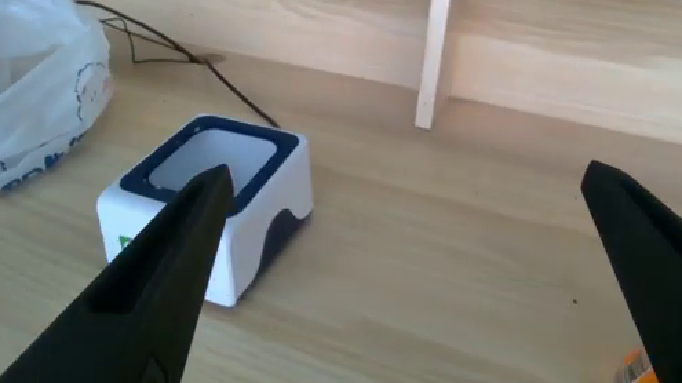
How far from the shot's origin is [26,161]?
403 mm

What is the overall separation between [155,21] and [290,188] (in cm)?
53.7

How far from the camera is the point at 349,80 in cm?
56.8

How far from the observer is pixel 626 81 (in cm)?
46.5

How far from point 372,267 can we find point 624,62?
36.8cm

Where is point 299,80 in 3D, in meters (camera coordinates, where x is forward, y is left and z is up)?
(0.587, 0.052, 0.143)

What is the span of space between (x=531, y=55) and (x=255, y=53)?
38.4 centimetres

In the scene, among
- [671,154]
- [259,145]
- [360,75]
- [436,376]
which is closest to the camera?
[436,376]

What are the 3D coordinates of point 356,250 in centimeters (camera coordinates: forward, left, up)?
(34.1, -1.2, -4.5)

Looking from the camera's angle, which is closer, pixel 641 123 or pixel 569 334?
pixel 569 334

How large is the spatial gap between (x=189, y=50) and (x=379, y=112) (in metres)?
0.35

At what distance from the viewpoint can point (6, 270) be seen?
1.106 ft

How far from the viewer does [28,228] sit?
37.1cm

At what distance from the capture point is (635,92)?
1.529 feet

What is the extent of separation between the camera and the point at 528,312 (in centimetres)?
29.4

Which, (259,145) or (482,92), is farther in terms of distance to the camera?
(482,92)

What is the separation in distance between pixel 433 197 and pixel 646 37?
0.29 metres

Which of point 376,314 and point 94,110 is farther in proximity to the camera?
point 94,110

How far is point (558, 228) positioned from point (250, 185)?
249mm

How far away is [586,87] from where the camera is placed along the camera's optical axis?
1.595 feet

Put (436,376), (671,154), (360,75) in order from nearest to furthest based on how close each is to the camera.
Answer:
(436,376), (671,154), (360,75)

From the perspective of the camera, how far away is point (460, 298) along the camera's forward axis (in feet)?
1.00

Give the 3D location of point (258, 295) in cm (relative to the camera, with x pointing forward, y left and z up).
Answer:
(30.7, 5.5, -7.1)
